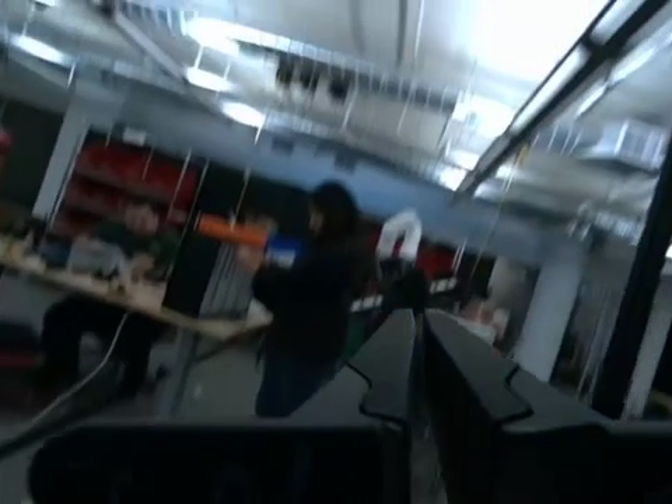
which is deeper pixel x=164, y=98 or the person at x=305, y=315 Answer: Pixel x=164, y=98
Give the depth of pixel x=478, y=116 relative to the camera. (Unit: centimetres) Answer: 316.3 centimetres
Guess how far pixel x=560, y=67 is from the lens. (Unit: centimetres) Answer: 166.1 centimetres
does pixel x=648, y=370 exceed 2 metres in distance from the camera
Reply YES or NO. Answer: YES
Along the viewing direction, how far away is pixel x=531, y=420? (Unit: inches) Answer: 2.2 inches
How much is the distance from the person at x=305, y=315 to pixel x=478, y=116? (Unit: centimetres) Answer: 217.0 centimetres
